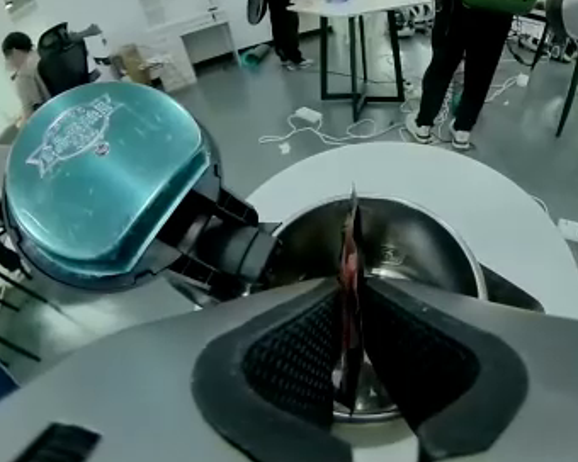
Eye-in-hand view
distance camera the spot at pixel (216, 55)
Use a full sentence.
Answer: From where the picture was taken, the spot at pixel (216, 55) is about 3.34 metres away.
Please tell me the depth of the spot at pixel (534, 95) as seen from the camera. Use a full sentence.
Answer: The z-distance from the camera to the spot at pixel (534, 95) is 1.34 metres.
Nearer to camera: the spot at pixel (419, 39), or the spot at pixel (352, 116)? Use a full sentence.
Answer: Between the spot at pixel (419, 39) and the spot at pixel (352, 116), the one more in the foreground is the spot at pixel (352, 116).
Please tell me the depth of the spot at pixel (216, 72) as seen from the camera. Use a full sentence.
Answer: Measured from the camera, the spot at pixel (216, 72) is 3.13 metres away.
